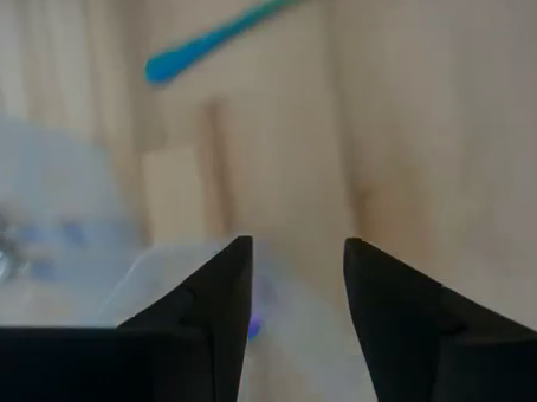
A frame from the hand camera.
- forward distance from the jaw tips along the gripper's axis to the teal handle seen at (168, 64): 16.0cm
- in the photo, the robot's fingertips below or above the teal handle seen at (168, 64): Below
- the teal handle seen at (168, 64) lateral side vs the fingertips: Left
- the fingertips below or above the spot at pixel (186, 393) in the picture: Above
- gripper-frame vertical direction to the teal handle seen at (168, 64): Up
